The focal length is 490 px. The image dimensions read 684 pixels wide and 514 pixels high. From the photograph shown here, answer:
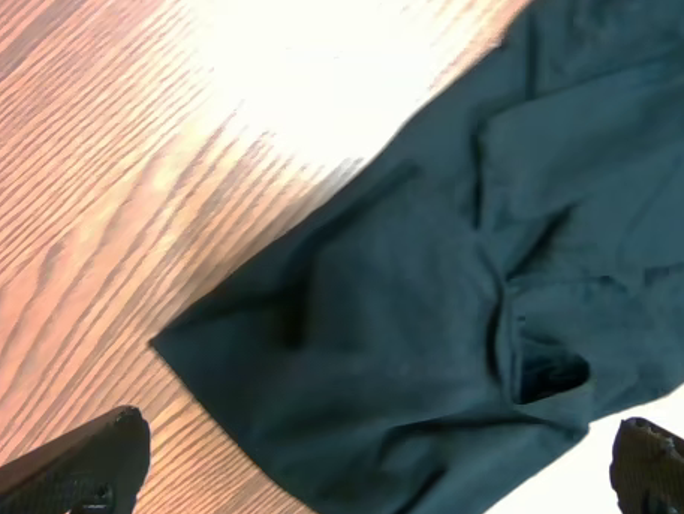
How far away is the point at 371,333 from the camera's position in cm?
31.5

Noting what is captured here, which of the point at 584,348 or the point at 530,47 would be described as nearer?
the point at 530,47

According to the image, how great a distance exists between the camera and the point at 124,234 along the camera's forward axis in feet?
0.997

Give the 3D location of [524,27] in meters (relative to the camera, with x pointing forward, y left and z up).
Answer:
(0.290, -0.112, 0.141)

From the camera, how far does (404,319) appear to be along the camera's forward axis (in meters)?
0.314

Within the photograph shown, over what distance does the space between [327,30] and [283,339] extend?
0.620 ft

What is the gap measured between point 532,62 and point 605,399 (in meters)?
0.230

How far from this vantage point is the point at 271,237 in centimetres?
30.6

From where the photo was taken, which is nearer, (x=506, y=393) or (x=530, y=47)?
(x=530, y=47)

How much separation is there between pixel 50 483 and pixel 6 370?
0.296 metres

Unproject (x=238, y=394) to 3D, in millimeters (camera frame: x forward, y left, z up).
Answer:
(317, 65, -88)

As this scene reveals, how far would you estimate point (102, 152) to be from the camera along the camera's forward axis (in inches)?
11.66

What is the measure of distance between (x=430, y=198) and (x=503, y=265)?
65mm

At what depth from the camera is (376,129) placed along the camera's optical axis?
0.297 metres

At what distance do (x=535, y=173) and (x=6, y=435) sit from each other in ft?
1.217

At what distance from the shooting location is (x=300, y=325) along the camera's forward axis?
0.311 meters

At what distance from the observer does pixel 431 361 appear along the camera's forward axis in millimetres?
317

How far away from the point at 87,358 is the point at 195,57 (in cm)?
19.5

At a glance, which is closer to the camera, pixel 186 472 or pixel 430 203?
pixel 430 203

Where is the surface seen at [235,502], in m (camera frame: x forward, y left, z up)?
(0.332, 0.071, -0.166)

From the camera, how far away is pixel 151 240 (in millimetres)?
305
